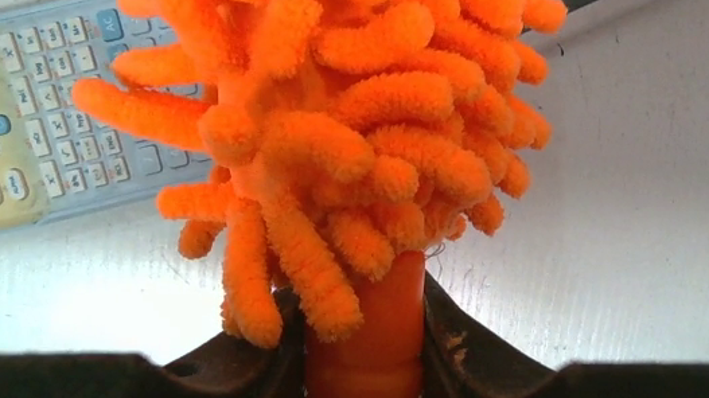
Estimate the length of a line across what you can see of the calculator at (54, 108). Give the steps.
Real size ≈ 7.9 cm
Opposite edges: (31, 7), (79, 212)
Size in pixels = sqrt((79 - 31)^2 + (212 - 7)^2) = 211 px
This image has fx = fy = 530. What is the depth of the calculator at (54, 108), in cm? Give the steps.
Distance = focal length * real size / size in pixels = 530 * 7.9 / 211 = 19.8 cm
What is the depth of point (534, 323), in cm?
24.5
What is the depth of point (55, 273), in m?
0.23
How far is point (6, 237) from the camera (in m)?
0.22
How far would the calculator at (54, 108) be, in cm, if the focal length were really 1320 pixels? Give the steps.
Distance = focal length * real size / size in pixels = 1320 * 7.9 / 211 = 49.4 cm
